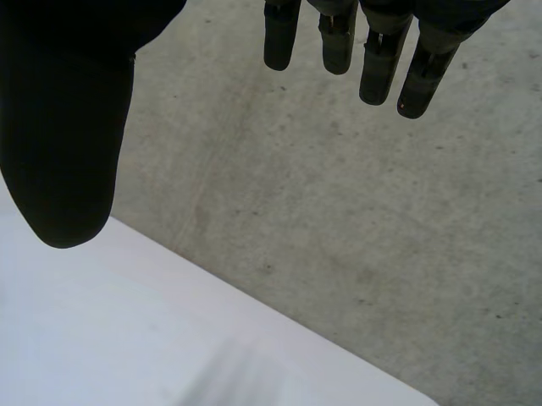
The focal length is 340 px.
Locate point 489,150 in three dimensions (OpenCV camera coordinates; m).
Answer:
(0.404, -0.092, 0.605)

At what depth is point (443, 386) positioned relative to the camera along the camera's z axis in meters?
0.662

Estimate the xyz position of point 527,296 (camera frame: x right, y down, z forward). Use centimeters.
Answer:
(48.2, 17.9, 61.4)

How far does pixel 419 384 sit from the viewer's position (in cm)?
67.1

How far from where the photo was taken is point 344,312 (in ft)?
2.260

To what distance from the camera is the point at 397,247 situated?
65.5 centimetres

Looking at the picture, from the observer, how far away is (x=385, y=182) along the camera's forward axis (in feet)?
2.129

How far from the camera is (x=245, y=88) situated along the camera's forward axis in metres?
0.696

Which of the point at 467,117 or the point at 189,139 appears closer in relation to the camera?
the point at 467,117

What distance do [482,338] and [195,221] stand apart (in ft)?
2.053

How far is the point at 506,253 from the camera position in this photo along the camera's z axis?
0.614 metres

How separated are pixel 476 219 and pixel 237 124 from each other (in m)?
0.502

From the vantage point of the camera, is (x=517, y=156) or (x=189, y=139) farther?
(x=189, y=139)

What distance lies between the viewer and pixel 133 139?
759 millimetres

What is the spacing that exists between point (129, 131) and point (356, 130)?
50.1cm

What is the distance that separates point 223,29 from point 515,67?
55.4cm

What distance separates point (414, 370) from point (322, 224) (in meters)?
0.349

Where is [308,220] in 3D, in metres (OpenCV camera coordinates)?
(0.084, 0.041, 0.689)

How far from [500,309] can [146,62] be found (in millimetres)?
883

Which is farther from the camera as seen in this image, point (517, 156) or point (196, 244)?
point (196, 244)

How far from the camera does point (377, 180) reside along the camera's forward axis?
2.141 feet
